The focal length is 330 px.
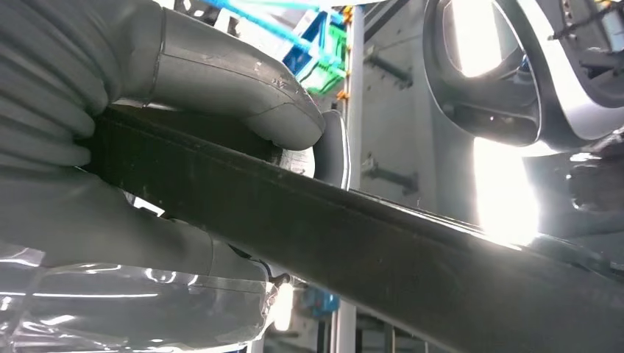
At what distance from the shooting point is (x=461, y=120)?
37.3cm

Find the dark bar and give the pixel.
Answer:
(411, 258)
